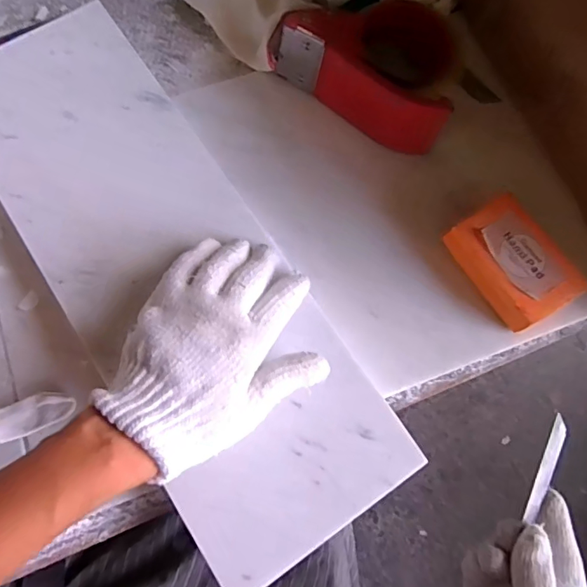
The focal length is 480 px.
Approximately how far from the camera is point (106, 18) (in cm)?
40.1

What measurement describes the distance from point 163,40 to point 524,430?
1.076m

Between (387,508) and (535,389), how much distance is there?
432 millimetres

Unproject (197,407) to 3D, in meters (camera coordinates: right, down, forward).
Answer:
(-0.054, 0.063, 0.264)

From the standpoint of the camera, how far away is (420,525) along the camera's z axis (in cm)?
105.3

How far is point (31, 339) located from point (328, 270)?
233mm

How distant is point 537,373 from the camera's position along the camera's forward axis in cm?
111.1

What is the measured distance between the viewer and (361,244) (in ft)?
1.282

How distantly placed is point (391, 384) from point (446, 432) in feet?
2.723

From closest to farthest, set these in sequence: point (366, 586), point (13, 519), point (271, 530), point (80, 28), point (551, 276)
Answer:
point (13, 519), point (271, 530), point (551, 276), point (80, 28), point (366, 586)

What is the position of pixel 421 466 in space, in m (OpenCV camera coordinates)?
(0.085, 0.115, 0.318)

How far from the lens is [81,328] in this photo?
0.331 meters

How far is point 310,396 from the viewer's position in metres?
0.327

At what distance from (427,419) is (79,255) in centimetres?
93.9

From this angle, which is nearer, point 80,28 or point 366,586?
point 80,28

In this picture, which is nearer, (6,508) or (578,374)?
(6,508)

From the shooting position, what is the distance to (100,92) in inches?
15.00

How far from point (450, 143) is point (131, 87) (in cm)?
27.6

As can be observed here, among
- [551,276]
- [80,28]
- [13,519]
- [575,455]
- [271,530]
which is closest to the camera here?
[13,519]

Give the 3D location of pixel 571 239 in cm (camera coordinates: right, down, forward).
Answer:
(22.9, -4.4, 39.7)

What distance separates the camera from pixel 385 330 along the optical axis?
1.221ft

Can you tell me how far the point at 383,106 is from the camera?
390 millimetres

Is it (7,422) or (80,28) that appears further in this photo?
(80,28)
